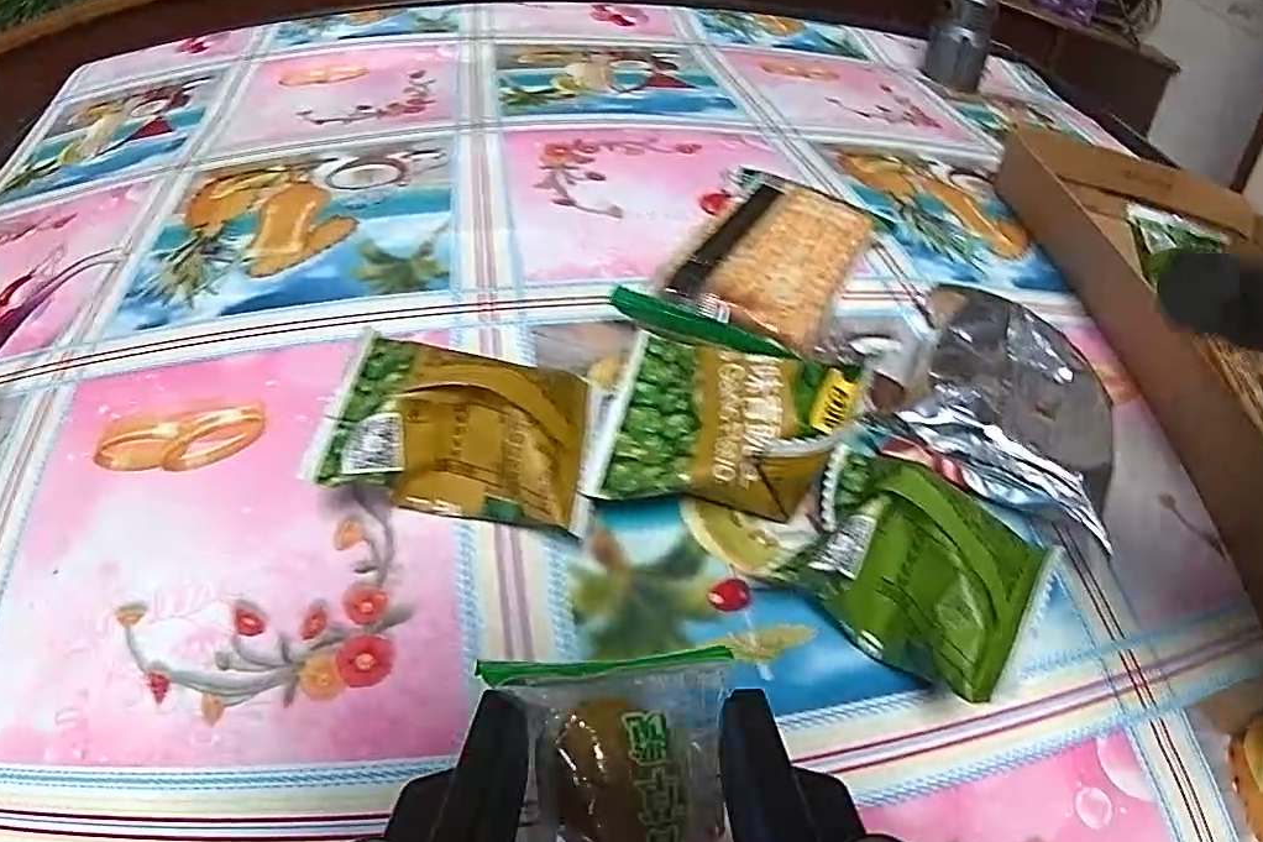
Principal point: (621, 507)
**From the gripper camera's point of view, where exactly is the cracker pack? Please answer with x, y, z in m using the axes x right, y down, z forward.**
0.047, -0.075, 0.217

